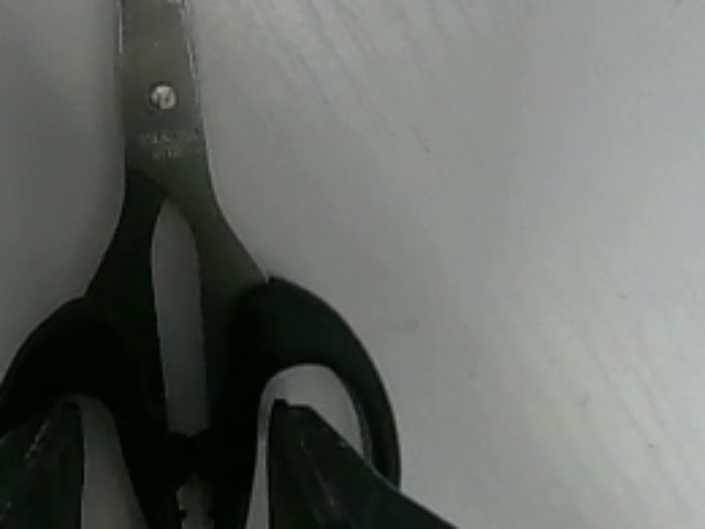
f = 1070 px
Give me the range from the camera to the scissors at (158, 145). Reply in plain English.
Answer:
The distance from the camera to the scissors at (158, 145) is 13.7 cm.
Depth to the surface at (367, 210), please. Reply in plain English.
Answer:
The camera is separated from the surface at (367, 210) by 14.8 cm.
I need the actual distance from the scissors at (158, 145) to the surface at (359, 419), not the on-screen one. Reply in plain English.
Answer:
Taking depth into account, the scissors at (158, 145) and the surface at (359, 419) are 5.0 cm apart.
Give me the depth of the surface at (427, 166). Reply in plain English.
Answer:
The surface at (427, 166) is at a depth of 14.8 cm.
